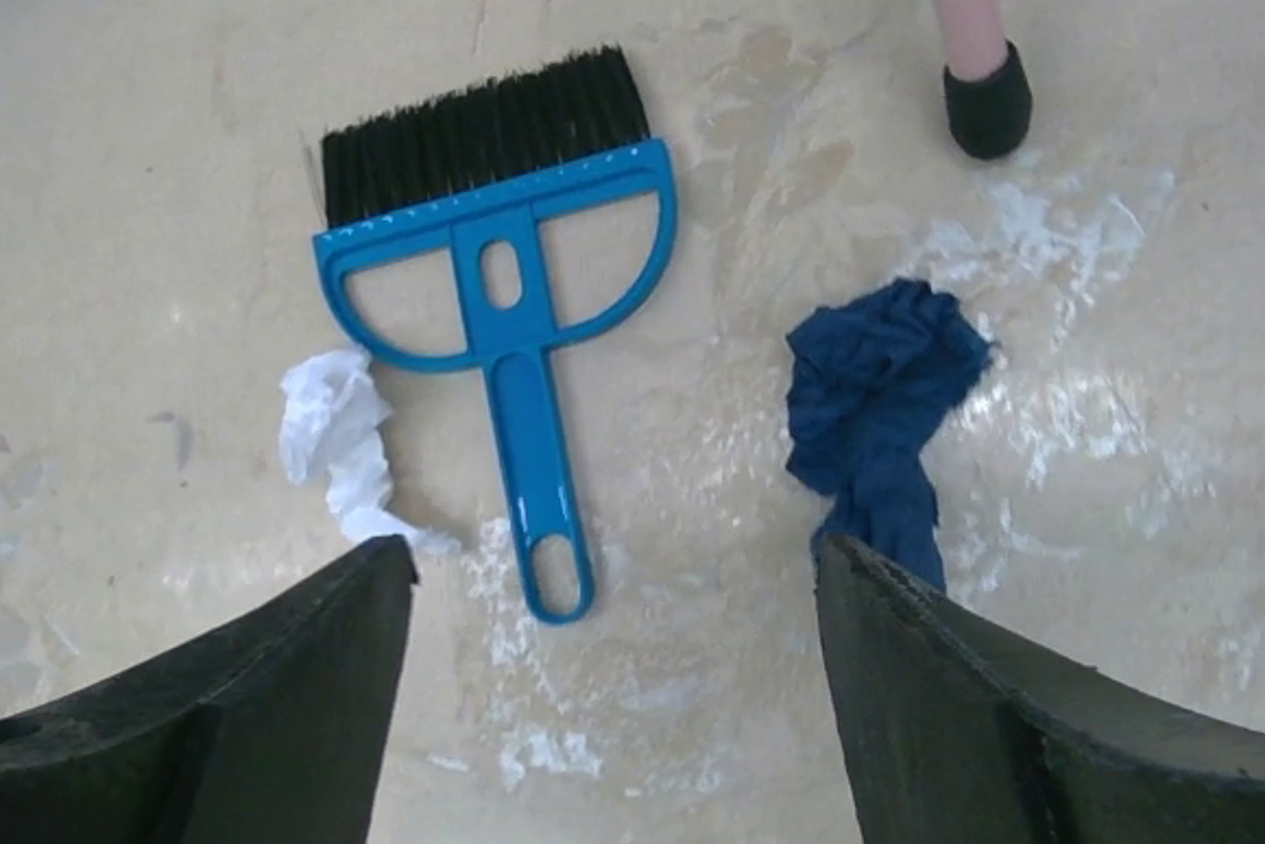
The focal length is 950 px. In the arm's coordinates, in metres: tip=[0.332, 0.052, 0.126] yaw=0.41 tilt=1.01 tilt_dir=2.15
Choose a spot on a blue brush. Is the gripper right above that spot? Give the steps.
Blue brush: at (524, 149)
Spot straight below the gripper: (711, 606)
Offset right in the picture: about -0.047 m
Offset up in the picture: about 0.127 m
Picture right, in the arm's axes = (cos(yaw), sin(yaw)) = (cos(0.41), sin(0.41)) = (0.917, 0.399)
Picture up, in the arm's axes = (-sin(yaw), cos(yaw)) = (-0.399, 0.917)
Move = offset right * picture right + offset up * picture up = -0.047 * (0.917, 0.399) + 0.127 * (-0.399, 0.917) = (-0.094, 0.098) m
Goal = tip + move = (0.332, 0.052) + (-0.094, 0.098) = (0.238, 0.150) m
Distance to move = sqrt((-0.094)^2 + 0.098^2) = 0.136 m
Lined up (within 0.02 m)? 0.136 >= 0.02, so no
